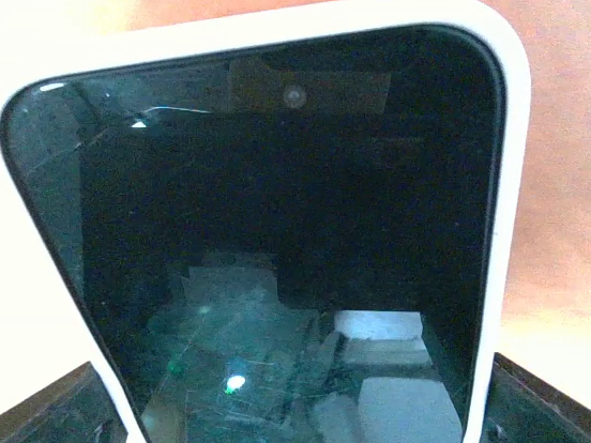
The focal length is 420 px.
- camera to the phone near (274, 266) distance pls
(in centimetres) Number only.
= 8.0
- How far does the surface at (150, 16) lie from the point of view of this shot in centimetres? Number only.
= 8.4
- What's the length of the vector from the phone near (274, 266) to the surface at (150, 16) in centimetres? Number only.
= 5.6
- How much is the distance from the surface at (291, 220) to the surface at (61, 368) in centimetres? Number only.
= 8.5
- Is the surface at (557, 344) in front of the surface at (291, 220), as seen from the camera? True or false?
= false
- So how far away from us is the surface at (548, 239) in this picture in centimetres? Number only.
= 9.9
